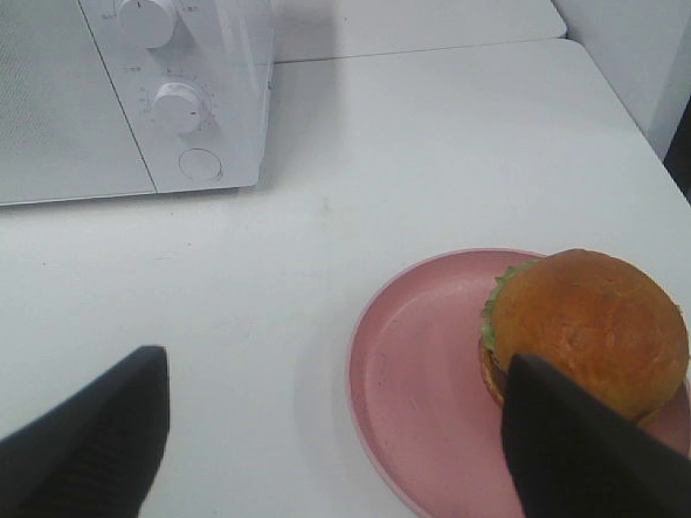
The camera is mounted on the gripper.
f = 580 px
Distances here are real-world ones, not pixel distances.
pixel (608, 104) / pixel (490, 484) distance - 413 mm
depth at pixel (59, 385) - 415 mm
farthest of pixel (490, 484) and pixel (557, 135) - pixel (557, 135)
measured depth of pixel (41, 327) - 450 mm
